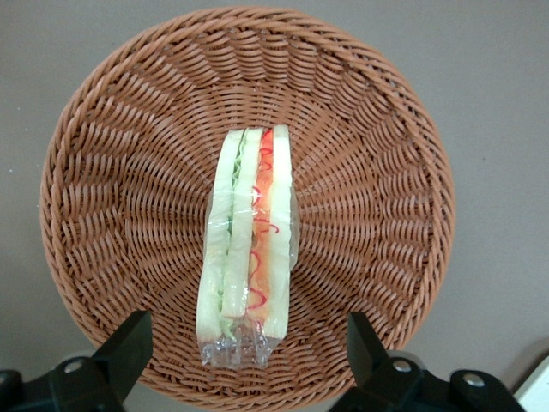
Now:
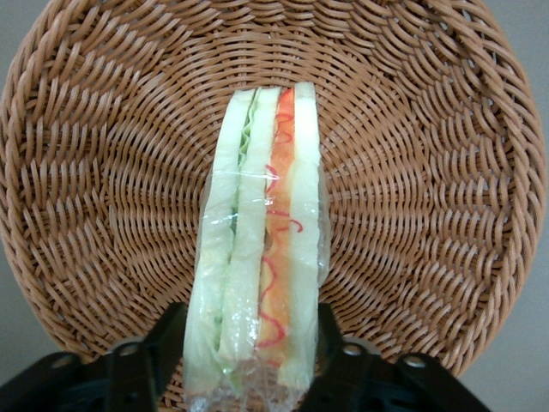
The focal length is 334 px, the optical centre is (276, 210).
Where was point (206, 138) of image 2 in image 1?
[205, 166]
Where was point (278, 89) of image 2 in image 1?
[261, 130]
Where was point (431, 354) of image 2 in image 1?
[382, 331]
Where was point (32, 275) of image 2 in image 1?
[67, 274]
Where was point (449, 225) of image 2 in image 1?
[394, 231]
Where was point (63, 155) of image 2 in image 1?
[92, 179]
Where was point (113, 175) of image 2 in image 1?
[130, 195]
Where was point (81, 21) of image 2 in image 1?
[116, 82]
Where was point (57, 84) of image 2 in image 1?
[94, 126]
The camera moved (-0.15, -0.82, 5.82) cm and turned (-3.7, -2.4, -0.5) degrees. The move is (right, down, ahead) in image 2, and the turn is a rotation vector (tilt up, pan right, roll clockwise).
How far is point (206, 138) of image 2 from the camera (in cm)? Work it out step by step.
In image 1: (205, 166)
Lens distortion: small
Corrected for the turn = (205, 166) rotated by (3.7, 2.4, 0.5) degrees = (219, 144)
Disparity in x = 219 - 206 = 13 px
Pixels from centre = 219 - 276 = -57 px
Depth = (focal length * move right - pixels from centre * move ahead) / disparity = (334 * (-0.15) - (-57) * 5.82) / 13 = (-50.1 - (-331.74)) / 13 = 281.64 / 13 = 21.7 cm
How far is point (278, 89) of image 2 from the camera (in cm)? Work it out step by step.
In image 1: (261, 130)
Lens distortion: small
Corrected for the turn = (261, 130) rotated by (3.7, 2.4, 0.5) degrees = (276, 107)
Disparity in y = 107 - 89 = 18 px
Pixels from centre = 107 - 210 = -103 px
Depth = (focal length * move down - pixels from centre * move ahead) / disparity = (334 * (-0.82) - (-103) * 5.82) / 18 = (-273.88 - (-599.46)) / 18 = 325.58 / 18 = 18.1 cm
